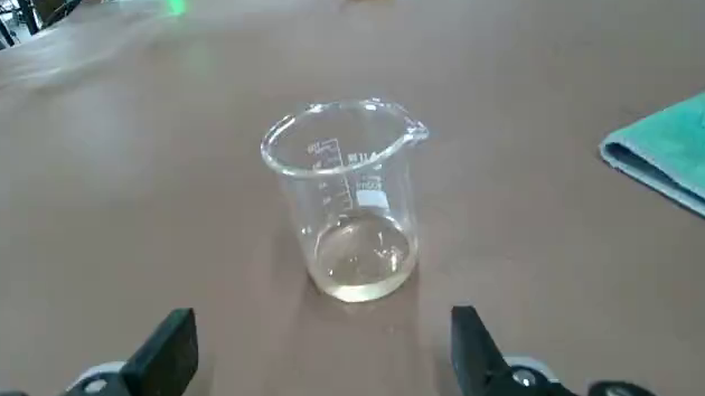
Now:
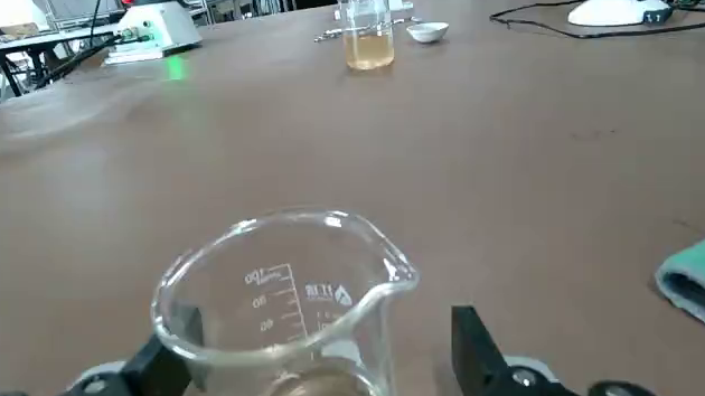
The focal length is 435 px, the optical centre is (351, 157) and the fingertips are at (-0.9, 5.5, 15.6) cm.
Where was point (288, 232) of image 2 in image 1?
[340, 114]
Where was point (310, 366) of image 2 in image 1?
[353, 212]
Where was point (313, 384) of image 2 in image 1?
[356, 225]
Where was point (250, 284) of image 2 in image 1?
[310, 153]
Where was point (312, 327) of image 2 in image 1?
[353, 186]
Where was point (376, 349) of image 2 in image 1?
[400, 184]
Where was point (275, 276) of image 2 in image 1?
[327, 148]
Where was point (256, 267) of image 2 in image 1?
[315, 141]
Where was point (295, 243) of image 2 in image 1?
[344, 123]
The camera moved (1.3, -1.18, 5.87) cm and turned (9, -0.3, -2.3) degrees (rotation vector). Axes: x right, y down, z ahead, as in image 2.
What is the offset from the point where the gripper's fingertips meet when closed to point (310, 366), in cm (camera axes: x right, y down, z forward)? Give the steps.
Match in image 1: (353, 212)
Lens distortion: small
Without the rotation = (353, 212) rotated by (-9, 0.3, 2.3) degrees = (352, 283)
Shift in y = 283 - 366 = -83 px
Pixels from centre = 283 - 157 = 126 px
Depth = (focal length * move down - pixels from centre * move ahead) / shift = (435 * (-1.18) - 126 * 5.87) / (-83) = (-513.3 - 739.62) / (-83) = -1252.92 / (-83) = 15.1 cm
Right of the camera = (x - centre x) * depth / focal length = (310 - 351) * 15.1 / 435 = -1.4 cm
Down from the camera = (y - centre y) * depth / focal length = (366 - 157) * 15.1 / 435 = 7.3 cm
Offset = (right, down, depth) - fingertips = (-1.4, 7.3, 15.1) - (-0.9, 5.5, 15.6) = (-0.5, 1.8, -0.5) cm
Between the fingers? maybe
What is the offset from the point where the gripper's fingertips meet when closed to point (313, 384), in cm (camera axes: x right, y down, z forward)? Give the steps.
Match in image 1: (356, 225)
Lens distortion: small
Without the rotation = (356, 225) rotated by (-9, 0.3, 2.3) degrees = (354, 298)
Shift in y = 298 - 384 = -86 px
Pixels from centre = 298 - 157 = 141 px
Depth = (focal length * move down - pixels from centre * move ahead) / shift = (435 * (-1.18) - 141 * 5.87) / (-86) = (-513.3 - 827.67) / (-86) = -1340.97 / (-86) = 15.6 cm
Right of the camera = (x - centre x) * depth / focal length = (313 - 351) * 15.6 / 435 = -1.4 cm
Down from the camera = (y - centre y) * depth / focal length = (384 - 157) * 15.6 / 435 = 8.1 cm
Offset = (right, down, depth) - fingertips = (-1.4, 8.1, 15.6) - (-0.9, 5.5, 15.6) = (-0.5, 2.6, 0.0) cm
Between the fingers? no
